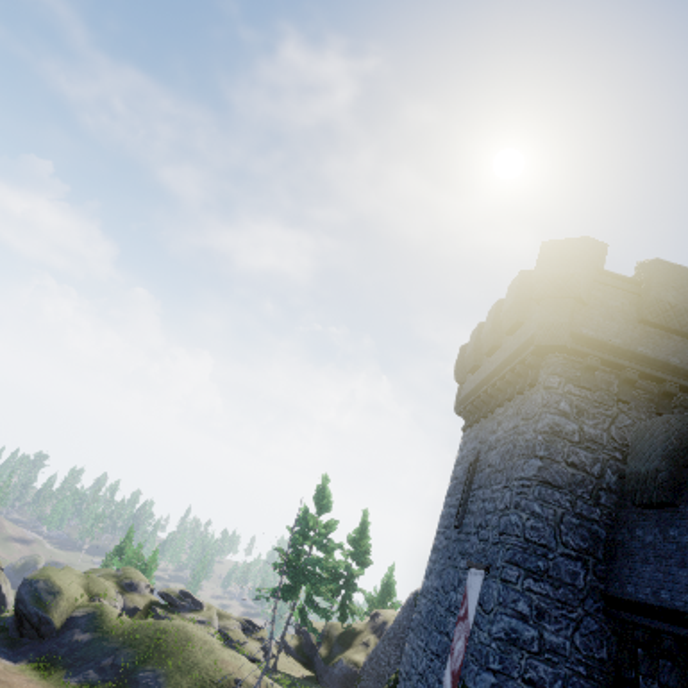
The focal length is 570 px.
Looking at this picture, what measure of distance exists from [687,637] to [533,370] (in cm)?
736

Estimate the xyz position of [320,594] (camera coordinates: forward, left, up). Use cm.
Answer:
(3900, 170, -1608)

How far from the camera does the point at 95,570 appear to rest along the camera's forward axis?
40.7m

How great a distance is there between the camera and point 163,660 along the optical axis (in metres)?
24.5

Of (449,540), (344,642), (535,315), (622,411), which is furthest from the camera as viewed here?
(344,642)

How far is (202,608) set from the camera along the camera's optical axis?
37834 millimetres

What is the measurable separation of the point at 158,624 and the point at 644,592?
21.9 metres

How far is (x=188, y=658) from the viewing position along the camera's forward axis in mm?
24779

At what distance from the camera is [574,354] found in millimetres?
15965

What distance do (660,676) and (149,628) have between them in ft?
71.6

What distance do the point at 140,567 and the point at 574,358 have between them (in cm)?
6175

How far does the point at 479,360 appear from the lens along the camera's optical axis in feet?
75.9

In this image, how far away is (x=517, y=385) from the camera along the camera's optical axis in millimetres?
18745

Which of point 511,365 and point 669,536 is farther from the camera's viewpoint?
point 511,365

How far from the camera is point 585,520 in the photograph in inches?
584

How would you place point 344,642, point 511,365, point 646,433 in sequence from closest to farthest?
point 646,433, point 511,365, point 344,642

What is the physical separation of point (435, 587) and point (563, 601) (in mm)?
7313

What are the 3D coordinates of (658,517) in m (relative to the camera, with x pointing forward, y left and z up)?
(13.04, -6.61, -3.58)

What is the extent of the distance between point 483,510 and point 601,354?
5822 mm

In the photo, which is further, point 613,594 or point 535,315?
point 535,315

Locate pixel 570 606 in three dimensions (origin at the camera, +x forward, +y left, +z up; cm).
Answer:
(1425, -517, -596)

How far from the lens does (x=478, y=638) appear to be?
14741 millimetres

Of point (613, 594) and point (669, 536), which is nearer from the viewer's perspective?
point (669, 536)
